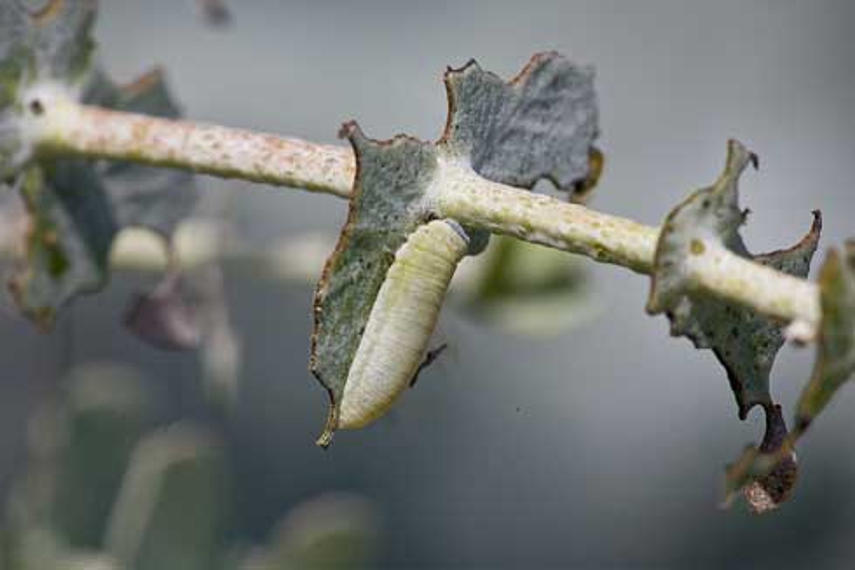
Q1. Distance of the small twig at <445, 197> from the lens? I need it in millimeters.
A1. 177

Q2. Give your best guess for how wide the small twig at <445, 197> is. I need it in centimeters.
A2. 0.4

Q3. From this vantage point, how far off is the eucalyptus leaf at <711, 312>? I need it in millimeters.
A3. 171

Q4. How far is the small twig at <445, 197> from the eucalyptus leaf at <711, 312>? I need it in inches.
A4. 1.0

